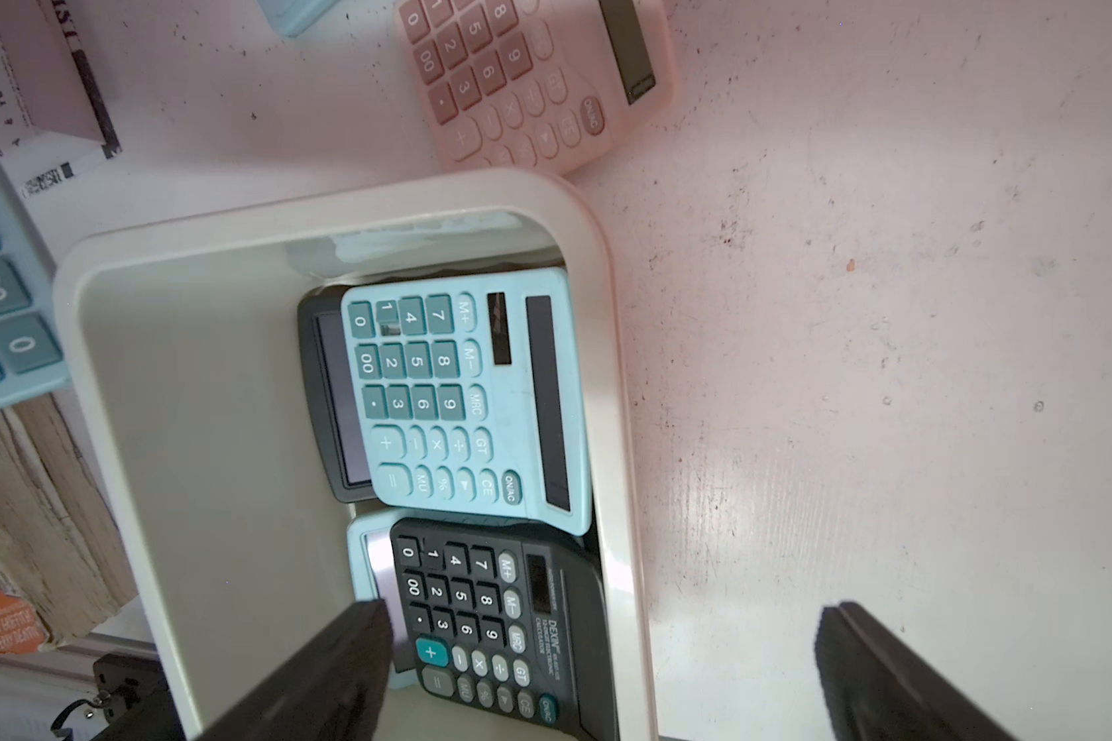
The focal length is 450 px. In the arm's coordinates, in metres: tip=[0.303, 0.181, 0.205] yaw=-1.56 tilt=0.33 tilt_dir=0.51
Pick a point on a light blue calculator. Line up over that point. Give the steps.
Light blue calculator: at (459, 347)
Going straight down, the gripper lands at: (665, 405)
Error right in the picture ~ -0.101 m
Error up in the picture ~ 0.040 m
Picture right, in the arm's axes = (cos(yaw), sin(yaw)) = (cos(-1.56), sin(-1.56)) = (0.011, -1.000)
Picture up, in the arm's axes = (-sin(yaw), cos(yaw)) = (1.000, 0.011)
Move = error right * picture right + error up * picture up = -0.101 * (0.011, -1.000) + 0.040 * (1.000, 0.011) = (0.039, 0.101) m
New position = tip + move = (0.303, 0.181) + (0.039, 0.101) = (0.342, 0.282) m
Distance to move = sqrt(0.039**2 + 0.101**2) = 0.108 m
Lined up before the move (within 0.02 m)? 0.108 >= 0.02, so no
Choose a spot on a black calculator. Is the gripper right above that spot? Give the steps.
Black calculator: at (499, 587)
Going straight down, the gripper lands at: (665, 405)
Error right in the picture ~ -0.089 m
Error up in the picture ~ -0.090 m
Picture right, in the arm's axes = (cos(yaw), sin(yaw)) = (cos(-1.56), sin(-1.56)) = (0.011, -1.000)
Picture up, in the arm's axes = (-sin(yaw), cos(yaw)) = (1.000, 0.011)
Move = error right * picture right + error up * picture up = -0.089 * (0.011, -1.000) + (-0.090) * (1.000, 0.011) = (-0.091, 0.088) m
New position = tip + move = (0.303, 0.181) + (-0.091, 0.088) = (0.212, 0.269) m
Distance to move = sqrt((-0.091)**2 + 0.088**2) = 0.127 m
Lined up (within 0.02 m)? 0.127 >= 0.02, so no
